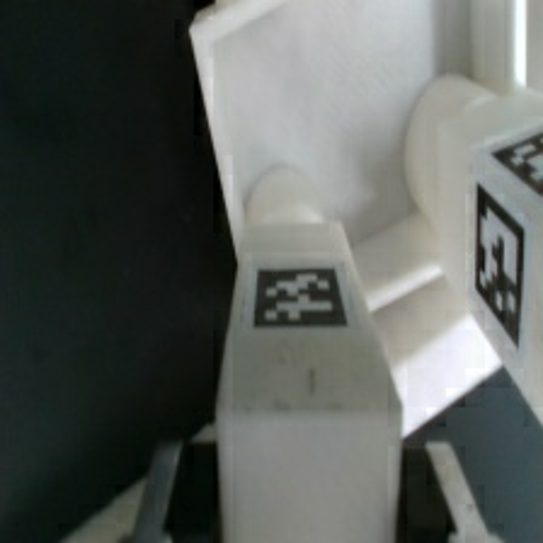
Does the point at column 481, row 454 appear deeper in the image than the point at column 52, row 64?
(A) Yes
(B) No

(A)

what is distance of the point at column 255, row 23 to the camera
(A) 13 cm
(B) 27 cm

(A)

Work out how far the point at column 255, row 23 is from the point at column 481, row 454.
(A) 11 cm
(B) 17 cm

(B)

